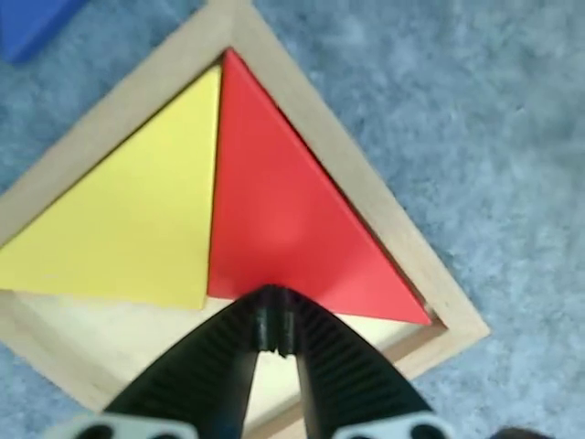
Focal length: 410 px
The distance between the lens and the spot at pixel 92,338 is 132 mm.
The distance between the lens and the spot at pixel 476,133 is 110 mm.
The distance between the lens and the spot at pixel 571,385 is 142 mm.
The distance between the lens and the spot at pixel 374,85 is 105 mm.
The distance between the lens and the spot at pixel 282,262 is 116 mm.
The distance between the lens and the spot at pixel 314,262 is 116 mm.
